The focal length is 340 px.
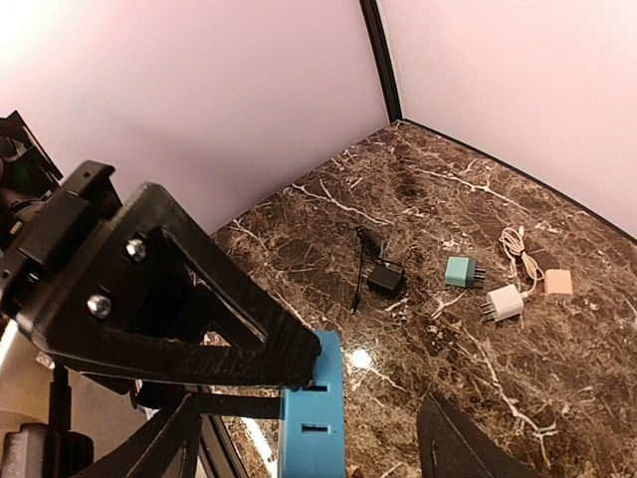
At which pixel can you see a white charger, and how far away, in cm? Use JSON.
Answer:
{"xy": [505, 302], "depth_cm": 41.6}

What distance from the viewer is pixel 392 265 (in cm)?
55.5

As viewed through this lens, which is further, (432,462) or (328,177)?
(328,177)

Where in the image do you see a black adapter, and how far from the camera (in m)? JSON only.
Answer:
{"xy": [385, 279], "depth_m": 0.511}

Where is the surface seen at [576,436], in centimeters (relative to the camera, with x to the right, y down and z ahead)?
(32.7, 24.0, 27.9)

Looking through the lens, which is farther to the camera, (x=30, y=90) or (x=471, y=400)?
(x=30, y=90)

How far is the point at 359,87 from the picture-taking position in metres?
0.829

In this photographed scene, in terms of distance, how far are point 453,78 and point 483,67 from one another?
9.7 centimetres

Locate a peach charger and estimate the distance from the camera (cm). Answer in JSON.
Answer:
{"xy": [558, 284], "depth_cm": 39.8}

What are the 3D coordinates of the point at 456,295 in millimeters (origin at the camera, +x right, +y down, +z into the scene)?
(222, 83, 479)

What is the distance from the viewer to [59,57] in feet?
1.460

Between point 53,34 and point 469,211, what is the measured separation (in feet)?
2.739

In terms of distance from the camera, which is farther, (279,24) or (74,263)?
(279,24)

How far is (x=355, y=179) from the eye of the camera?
742 millimetres

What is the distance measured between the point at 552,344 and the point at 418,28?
0.677 metres

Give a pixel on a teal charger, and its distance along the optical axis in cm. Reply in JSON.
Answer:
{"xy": [461, 271], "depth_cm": 47.2}

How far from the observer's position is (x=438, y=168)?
26.90 inches

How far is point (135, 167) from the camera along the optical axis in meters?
0.640

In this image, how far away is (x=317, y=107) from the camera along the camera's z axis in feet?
2.610

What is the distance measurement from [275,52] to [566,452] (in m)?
0.865

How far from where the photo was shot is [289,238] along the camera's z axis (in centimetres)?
67.9
